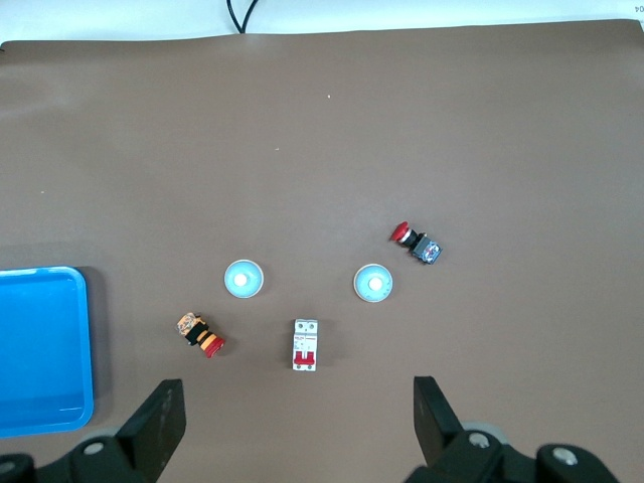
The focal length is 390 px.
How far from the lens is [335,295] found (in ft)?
2.156

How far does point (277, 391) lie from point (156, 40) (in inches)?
24.99

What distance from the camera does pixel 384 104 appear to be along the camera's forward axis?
0.670m

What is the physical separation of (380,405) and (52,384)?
0.546 meters

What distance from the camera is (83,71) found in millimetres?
662

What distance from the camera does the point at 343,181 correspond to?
0.664m

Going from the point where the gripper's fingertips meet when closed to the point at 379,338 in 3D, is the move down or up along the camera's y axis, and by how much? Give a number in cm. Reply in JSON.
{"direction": "down", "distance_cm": 10.1}

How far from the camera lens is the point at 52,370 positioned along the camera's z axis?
0.639 m

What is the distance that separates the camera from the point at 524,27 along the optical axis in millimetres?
678

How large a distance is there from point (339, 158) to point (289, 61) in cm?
18.9

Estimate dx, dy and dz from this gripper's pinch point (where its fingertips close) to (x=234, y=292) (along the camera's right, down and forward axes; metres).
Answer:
(-0.133, 0.019, 0.462)

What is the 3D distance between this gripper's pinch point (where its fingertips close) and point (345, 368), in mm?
513

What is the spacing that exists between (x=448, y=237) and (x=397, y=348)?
8.11 inches

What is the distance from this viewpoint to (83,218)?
0.652m

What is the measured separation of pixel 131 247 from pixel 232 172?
0.695ft

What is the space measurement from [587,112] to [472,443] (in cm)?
76.3

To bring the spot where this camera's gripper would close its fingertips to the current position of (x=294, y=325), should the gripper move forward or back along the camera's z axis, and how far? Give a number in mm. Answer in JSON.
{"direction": "forward", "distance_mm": 490}

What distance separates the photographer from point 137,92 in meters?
0.662

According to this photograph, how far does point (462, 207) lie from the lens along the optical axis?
665 mm

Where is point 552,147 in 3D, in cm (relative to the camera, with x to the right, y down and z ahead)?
(39.7, -16.6, 67.1)

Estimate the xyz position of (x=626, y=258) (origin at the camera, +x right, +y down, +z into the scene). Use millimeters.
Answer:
(522, 26, 666)

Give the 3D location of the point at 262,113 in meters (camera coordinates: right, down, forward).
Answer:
(-0.107, -0.222, 0.665)
